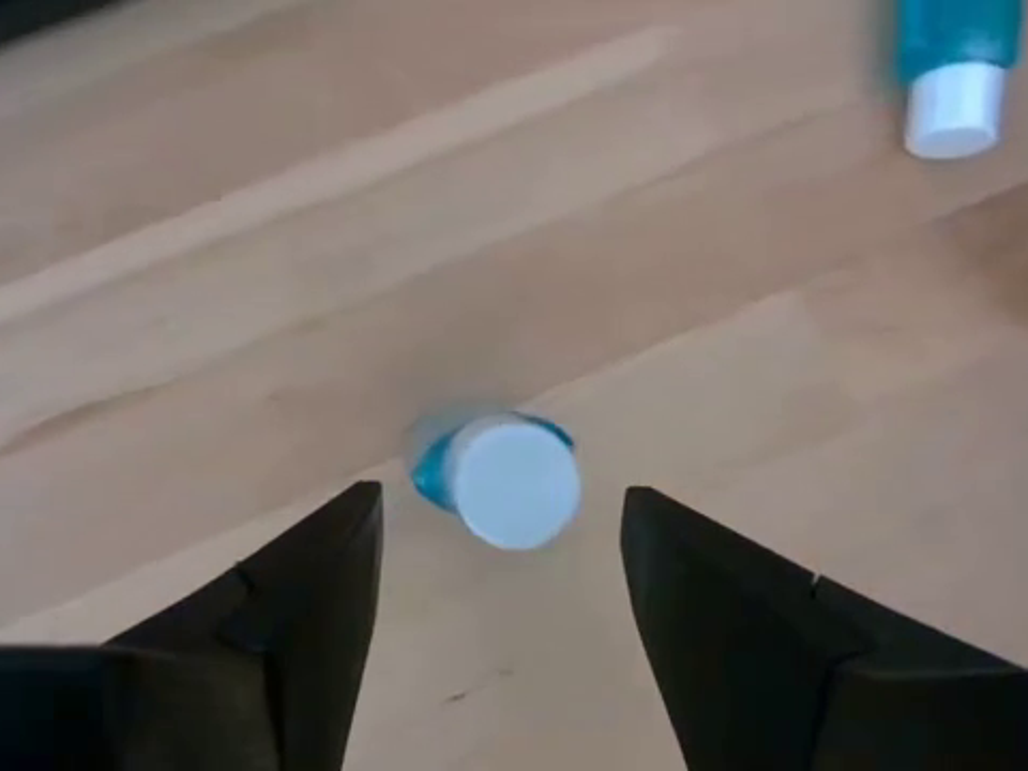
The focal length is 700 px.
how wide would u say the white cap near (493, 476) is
2.3cm.
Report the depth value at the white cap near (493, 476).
12.2cm.
